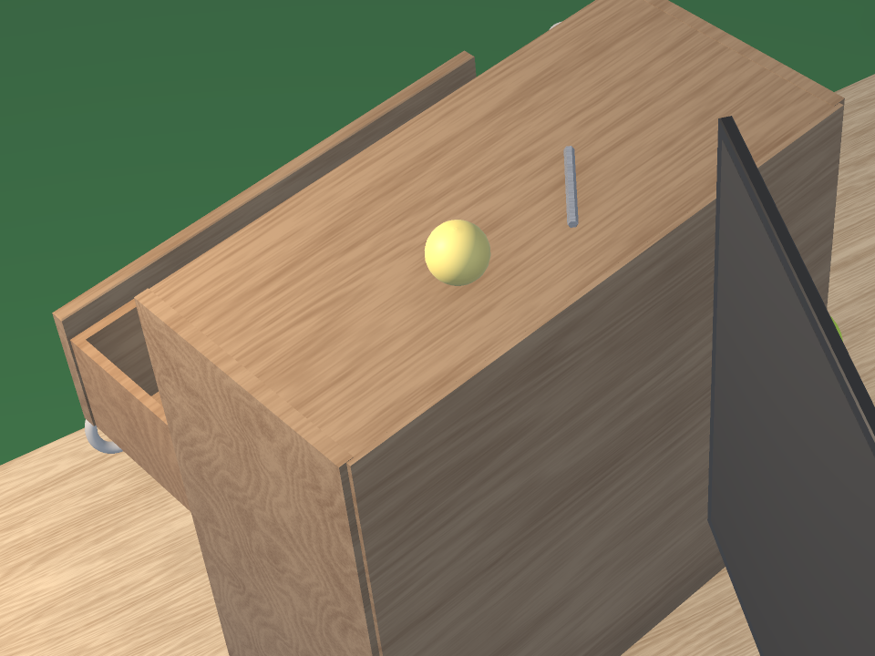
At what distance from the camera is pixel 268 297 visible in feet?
4.035

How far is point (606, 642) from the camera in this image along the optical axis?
1.478 m

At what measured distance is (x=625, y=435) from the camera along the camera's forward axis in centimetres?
133.7

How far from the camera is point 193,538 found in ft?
5.301

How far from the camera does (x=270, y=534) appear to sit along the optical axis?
50.61 inches

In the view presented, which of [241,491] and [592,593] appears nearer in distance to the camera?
[241,491]

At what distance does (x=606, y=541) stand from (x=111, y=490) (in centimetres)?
46.5

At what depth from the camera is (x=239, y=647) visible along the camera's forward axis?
1480mm

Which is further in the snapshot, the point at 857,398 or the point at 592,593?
the point at 592,593

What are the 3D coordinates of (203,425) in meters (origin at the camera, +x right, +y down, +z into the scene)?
(-0.147, 0.061, 1.269)

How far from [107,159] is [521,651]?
2109 millimetres

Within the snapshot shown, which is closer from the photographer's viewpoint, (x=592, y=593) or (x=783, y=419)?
(x=783, y=419)

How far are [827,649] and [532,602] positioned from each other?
272 millimetres

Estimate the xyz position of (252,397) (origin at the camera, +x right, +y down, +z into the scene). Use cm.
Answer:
(-10.8, 4.1, 117.6)

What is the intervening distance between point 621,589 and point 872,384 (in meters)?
0.348

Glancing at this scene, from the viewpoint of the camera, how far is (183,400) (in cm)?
127.3

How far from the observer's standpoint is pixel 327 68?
11.387 feet
